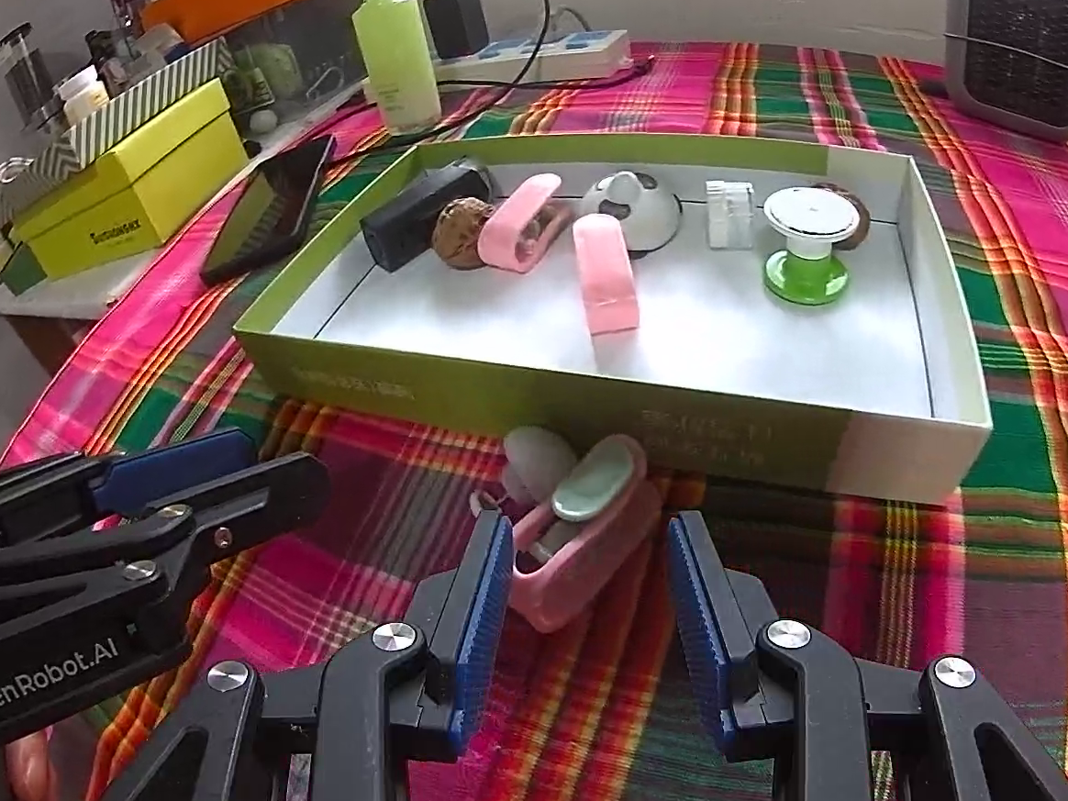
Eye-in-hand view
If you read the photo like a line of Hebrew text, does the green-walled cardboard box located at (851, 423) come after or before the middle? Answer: before
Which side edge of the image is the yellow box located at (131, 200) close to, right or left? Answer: left
